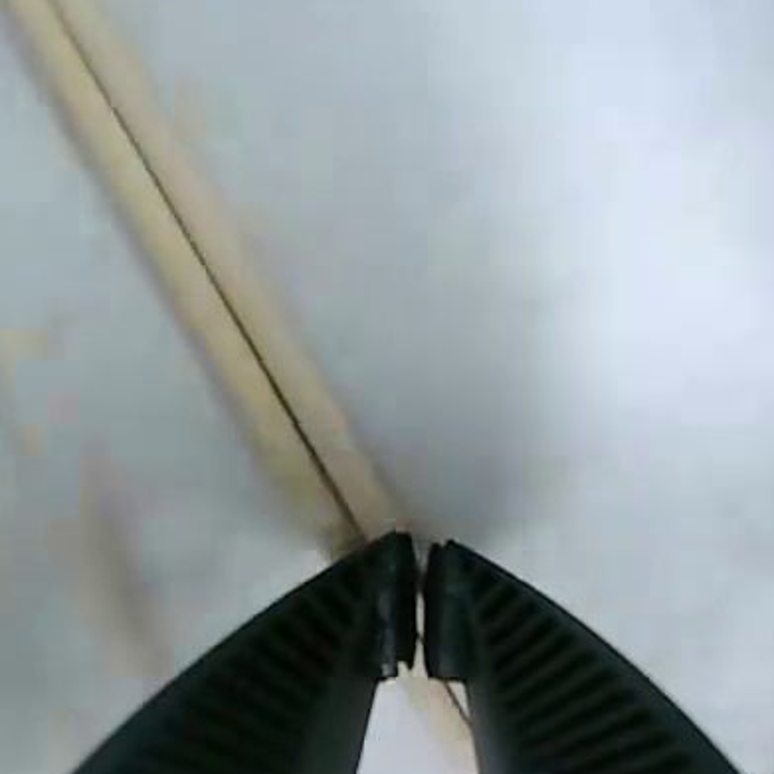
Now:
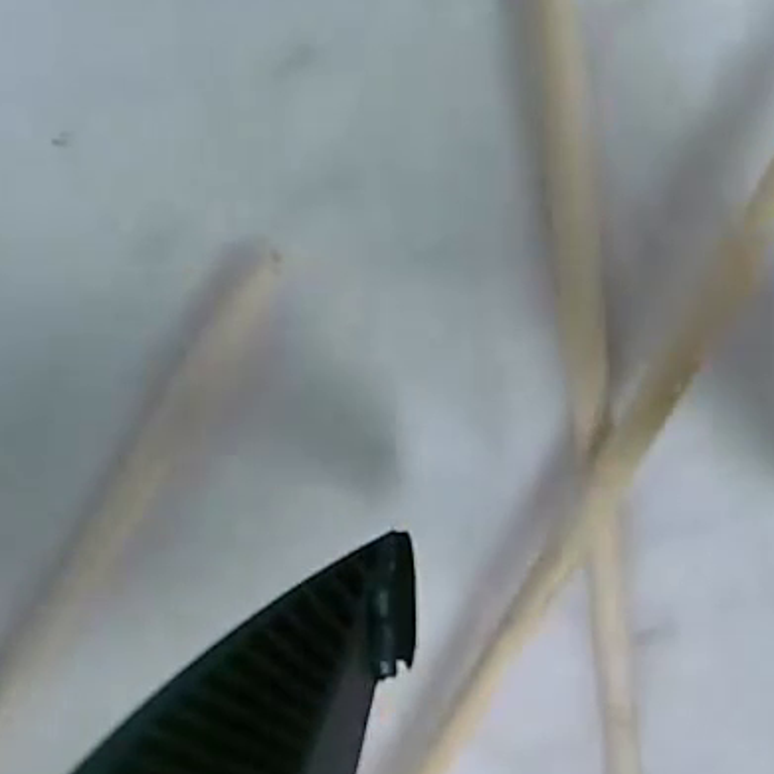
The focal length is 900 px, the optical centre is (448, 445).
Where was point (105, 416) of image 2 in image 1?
out of view
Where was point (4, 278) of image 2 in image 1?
out of view
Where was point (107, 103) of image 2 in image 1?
out of view
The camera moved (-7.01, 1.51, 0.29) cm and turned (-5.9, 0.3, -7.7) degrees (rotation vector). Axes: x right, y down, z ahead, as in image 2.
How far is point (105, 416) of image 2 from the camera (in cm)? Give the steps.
In image 1: out of view, so can't triangulate
Estimated depth ≈ 13.1 cm
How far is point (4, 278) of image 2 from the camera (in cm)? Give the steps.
In image 1: out of view, so can't triangulate
Estimated depth ≈ 12.5 cm
